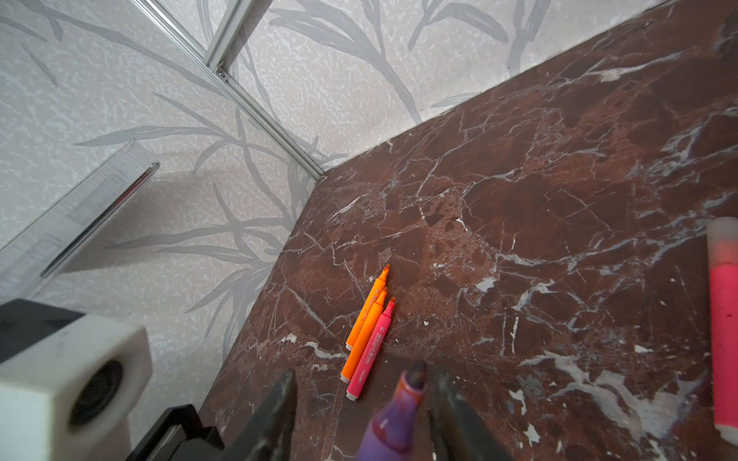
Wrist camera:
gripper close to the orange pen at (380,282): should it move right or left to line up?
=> right
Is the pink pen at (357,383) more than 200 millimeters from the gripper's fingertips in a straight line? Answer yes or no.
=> yes
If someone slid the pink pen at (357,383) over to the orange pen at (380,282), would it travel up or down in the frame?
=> up
